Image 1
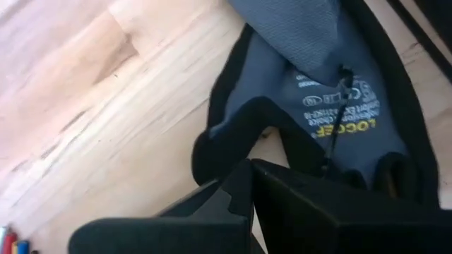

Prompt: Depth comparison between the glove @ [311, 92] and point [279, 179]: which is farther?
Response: the glove @ [311, 92]

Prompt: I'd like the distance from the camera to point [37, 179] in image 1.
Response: ~16.6 centimeters

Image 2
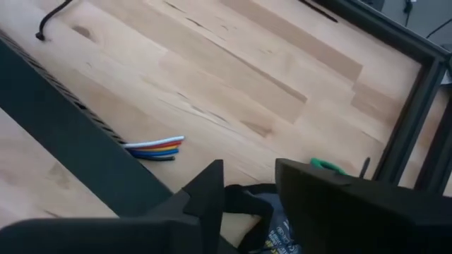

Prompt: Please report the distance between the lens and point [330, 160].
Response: ~30.0 centimeters

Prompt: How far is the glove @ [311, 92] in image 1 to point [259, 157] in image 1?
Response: ~5.0 centimeters

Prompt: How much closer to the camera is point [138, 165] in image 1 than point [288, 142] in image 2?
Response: 14.3 centimeters

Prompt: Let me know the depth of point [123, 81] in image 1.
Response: ~15.2 centimeters

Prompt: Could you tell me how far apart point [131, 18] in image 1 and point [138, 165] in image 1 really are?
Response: ~9.7 centimeters

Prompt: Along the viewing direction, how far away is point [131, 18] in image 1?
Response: ~14.7 centimeters

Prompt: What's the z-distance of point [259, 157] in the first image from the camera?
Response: ~14.8 centimeters

